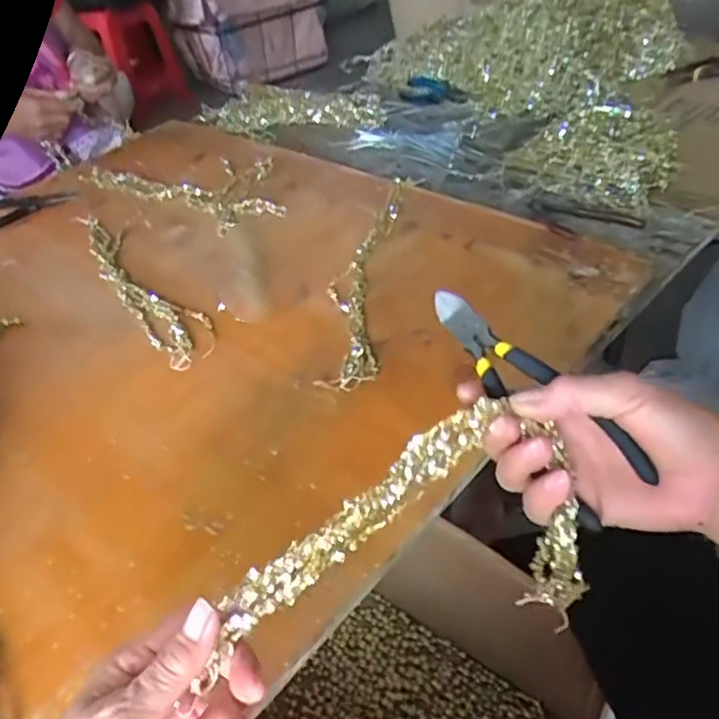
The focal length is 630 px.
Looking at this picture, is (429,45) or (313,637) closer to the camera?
(313,637)

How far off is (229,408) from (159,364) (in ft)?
0.349

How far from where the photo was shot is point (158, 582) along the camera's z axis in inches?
17.54

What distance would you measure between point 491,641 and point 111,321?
68.6 centimetres

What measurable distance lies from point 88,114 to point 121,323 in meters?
0.580

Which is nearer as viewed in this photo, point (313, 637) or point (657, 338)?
point (313, 637)

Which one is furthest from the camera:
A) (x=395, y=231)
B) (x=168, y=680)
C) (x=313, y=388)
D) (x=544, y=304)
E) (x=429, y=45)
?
(x=429, y=45)

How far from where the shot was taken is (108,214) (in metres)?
0.872

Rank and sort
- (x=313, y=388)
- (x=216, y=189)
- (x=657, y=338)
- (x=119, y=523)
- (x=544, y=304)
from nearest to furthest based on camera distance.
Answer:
(x=119, y=523)
(x=313, y=388)
(x=544, y=304)
(x=216, y=189)
(x=657, y=338)

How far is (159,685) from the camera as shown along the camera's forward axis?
27.1 centimetres

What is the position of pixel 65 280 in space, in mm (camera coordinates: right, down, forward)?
(-356, -95, 760)

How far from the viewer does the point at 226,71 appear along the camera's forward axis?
267.2cm

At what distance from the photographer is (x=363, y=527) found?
0.309 meters

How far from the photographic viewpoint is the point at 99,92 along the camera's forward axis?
1.009 meters

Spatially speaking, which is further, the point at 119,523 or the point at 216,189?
the point at 216,189

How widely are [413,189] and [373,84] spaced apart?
44.1cm

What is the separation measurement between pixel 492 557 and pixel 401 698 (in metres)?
0.293

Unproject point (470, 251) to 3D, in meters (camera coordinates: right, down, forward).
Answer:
(0.127, -0.123, 0.720)

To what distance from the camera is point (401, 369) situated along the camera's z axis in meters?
0.582

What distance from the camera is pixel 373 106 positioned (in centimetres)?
102.7

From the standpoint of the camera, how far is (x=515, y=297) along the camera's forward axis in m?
0.637

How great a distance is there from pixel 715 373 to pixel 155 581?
1.268 metres

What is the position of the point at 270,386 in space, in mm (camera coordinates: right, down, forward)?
(-82, 24, 579)
